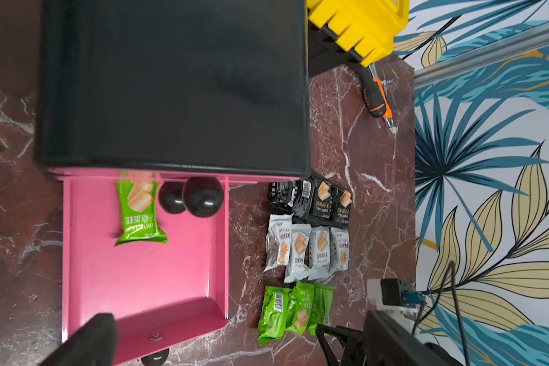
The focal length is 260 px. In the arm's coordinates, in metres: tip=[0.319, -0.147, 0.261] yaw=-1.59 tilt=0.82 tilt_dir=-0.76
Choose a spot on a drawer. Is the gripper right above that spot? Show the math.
Drawer: pixel (149, 289)
Going straight down, the gripper lands at: (111, 243)
Gap right in the picture ≈ 0.044 m
Gap up in the picture ≈ -0.054 m
Picture right, in the arm's axes = (cos(yaw), sin(yaw)) = (cos(-1.59), sin(-1.59)) = (-0.019, -1.000)
Picture up, in the arm's axes = (-sin(yaw), cos(yaw)) = (1.000, -0.019)
Move = gap right × picture right + gap up × picture up = 0.044 × (-0.019, -1.000) + (-0.054) × (1.000, -0.019) = (-0.055, -0.043) m
Goal = tip + move = (0.319, -0.147) + (-0.055, -0.043) = (0.264, -0.190) m
Length of the move = √((-0.055)² + (-0.043)²) = 0.070 m
Lined up (within 0.02 m)? 0.070 ≥ 0.02, so no
